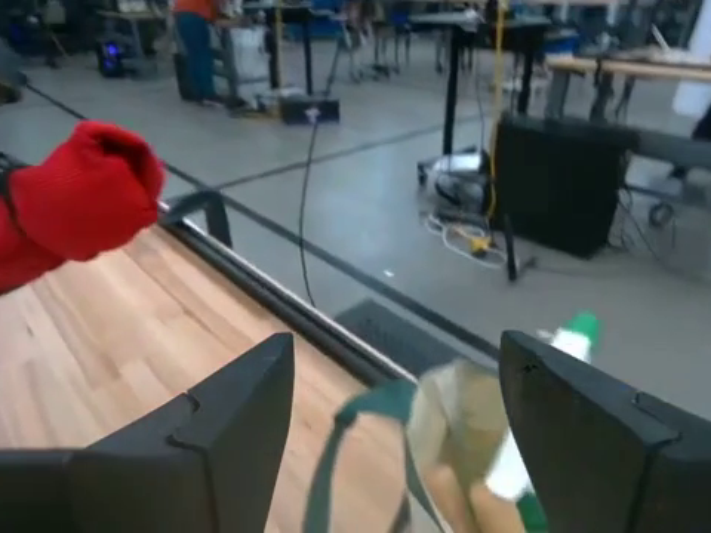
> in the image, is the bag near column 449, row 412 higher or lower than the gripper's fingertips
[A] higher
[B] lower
[B]
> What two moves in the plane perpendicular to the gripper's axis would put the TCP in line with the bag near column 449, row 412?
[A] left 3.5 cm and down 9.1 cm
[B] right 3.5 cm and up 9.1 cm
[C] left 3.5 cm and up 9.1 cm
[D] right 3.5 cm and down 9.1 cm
[D]
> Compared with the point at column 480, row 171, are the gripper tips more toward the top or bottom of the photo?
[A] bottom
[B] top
[A]
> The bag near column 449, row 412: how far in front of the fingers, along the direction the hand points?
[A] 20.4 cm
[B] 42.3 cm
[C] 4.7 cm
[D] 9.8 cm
[D]
